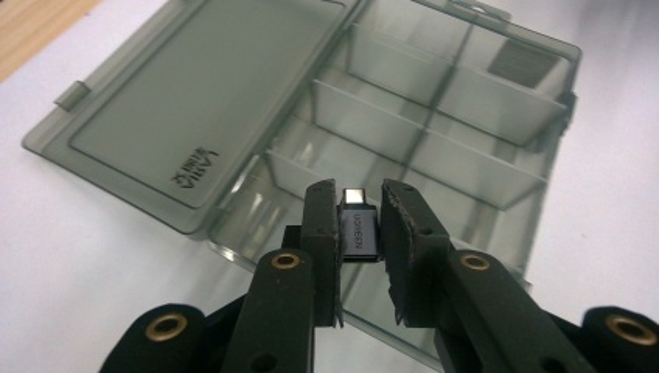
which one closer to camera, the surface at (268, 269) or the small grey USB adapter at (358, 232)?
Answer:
surface at (268, 269)
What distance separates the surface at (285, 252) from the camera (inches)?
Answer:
2.8
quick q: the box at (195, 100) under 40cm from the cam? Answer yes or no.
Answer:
yes
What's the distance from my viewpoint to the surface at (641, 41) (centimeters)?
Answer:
25.6
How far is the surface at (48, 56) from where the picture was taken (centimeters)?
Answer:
23.4
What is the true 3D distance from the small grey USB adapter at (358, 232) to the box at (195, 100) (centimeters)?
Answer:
16.8
